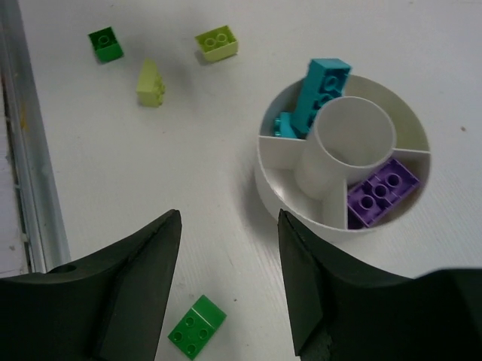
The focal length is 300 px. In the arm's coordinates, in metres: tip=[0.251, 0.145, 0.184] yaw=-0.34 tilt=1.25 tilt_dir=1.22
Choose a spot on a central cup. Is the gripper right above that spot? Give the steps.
Central cup: at (352, 137)
Going straight down, the gripper lands at: (230, 258)
Error right in the image ~ 0.106 m
Error up in the image ~ 0.095 m
Image right, in the arm's axes = (cos(yaw), sin(yaw)) = (cos(-0.34), sin(-0.34)) = (0.943, -0.333)
Image up, in the arm's axes = (-sin(yaw), cos(yaw)) = (0.333, 0.943)
Move = error right * image right + error up * image up = 0.106 * (0.943, -0.333) + 0.095 * (0.333, 0.943) = (0.132, 0.054) m
Target = tip + move = (0.251, 0.145) + (0.132, 0.054) = (0.383, 0.199) m
Length of the move = sqrt(0.132**2 + 0.054**2) = 0.143 m
Lined up (within 0.02 m)? 0.143 >= 0.02, so no
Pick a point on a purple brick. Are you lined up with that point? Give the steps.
Purple brick: at (372, 198)
Going straight down, the gripper lands at: (230, 258)
Error right in the image ~ 0.118 m
Error up in the image ~ 0.039 m
Image right, in the arm's axes = (cos(yaw), sin(yaw)) = (cos(-0.34), sin(-0.34)) = (0.943, -0.333)
Image up, in the arm's axes = (-sin(yaw), cos(yaw)) = (0.333, 0.943)
Move = error right * image right + error up * image up = 0.118 * (0.943, -0.333) + 0.039 * (0.333, 0.943) = (0.124, -0.003) m
Target = tip + move = (0.251, 0.145) + (0.124, -0.003) = (0.375, 0.142) m
Length of the move = sqrt(0.124**2 + (-0.003)**2) = 0.124 m
Lined up (within 0.02 m)? 0.124 >= 0.02, so no
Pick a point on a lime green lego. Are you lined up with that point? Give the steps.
Lime green lego: at (218, 43)
Going straight down, the gripper lands at: (230, 258)
Error right in the image ~ -0.020 m
Error up in the image ~ 0.264 m
Image right, in the arm's axes = (cos(yaw), sin(yaw)) = (cos(-0.34), sin(-0.34)) = (0.943, -0.333)
Image up, in the arm's axes = (-sin(yaw), cos(yaw)) = (0.333, 0.943)
Move = error right * image right + error up * image up = -0.020 * (0.943, -0.333) + 0.264 * (0.333, 0.943) = (0.069, 0.256) m
Target = tip + move = (0.251, 0.145) + (0.069, 0.256) = (0.320, 0.401) m
Length of the move = sqrt(0.069**2 + 0.256**2) = 0.265 m
Lined up (within 0.02 m)? 0.265 >= 0.02, so no
